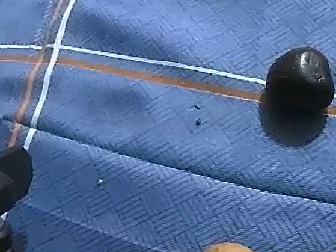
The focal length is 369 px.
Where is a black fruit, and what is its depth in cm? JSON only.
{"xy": [299, 83], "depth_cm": 13.3}
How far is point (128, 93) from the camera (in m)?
0.16
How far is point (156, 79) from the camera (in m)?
0.16
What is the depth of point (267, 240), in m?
0.14
